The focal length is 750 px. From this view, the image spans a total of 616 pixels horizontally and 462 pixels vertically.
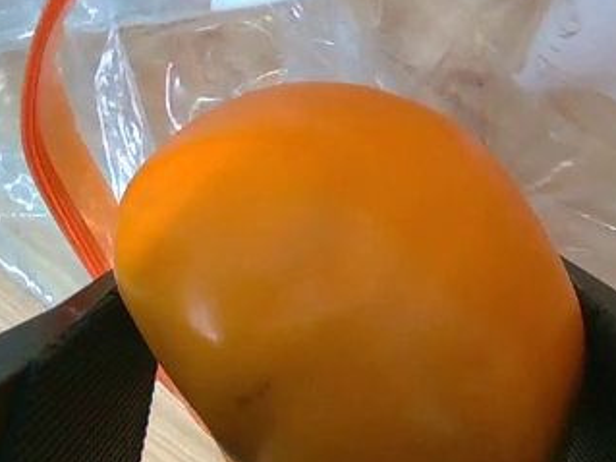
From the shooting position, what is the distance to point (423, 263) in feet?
0.304

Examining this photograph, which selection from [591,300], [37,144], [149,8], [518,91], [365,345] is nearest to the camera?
[365,345]

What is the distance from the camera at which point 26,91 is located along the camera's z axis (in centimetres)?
25.0

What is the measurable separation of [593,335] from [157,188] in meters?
0.066

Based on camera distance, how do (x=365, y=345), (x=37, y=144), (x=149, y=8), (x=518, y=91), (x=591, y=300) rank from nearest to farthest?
(x=365, y=345)
(x=591, y=300)
(x=518, y=91)
(x=149, y=8)
(x=37, y=144)

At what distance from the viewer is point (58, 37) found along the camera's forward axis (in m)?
0.243

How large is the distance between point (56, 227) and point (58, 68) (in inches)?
2.27

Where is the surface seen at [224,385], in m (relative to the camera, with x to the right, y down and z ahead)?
(-0.010, 0.019, 0.094)

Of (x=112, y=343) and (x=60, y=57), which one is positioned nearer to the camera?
(x=112, y=343)

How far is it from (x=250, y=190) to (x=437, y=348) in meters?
0.030

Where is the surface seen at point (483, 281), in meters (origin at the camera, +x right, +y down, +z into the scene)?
(0.023, 0.006, 0.096)

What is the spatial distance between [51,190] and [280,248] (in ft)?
0.610

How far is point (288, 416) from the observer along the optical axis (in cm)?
9.2

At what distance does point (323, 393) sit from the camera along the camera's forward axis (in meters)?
0.091

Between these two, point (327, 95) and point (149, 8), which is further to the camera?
point (149, 8)

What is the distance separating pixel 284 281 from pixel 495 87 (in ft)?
0.407

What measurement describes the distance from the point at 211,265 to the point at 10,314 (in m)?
0.228

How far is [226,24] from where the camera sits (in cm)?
21.9

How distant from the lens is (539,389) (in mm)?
99

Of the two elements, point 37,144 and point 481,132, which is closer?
point 481,132

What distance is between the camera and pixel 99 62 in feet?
0.792

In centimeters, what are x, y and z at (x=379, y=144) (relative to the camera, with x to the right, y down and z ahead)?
(1.0, -1.2, 10.0)

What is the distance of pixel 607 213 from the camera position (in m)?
0.193
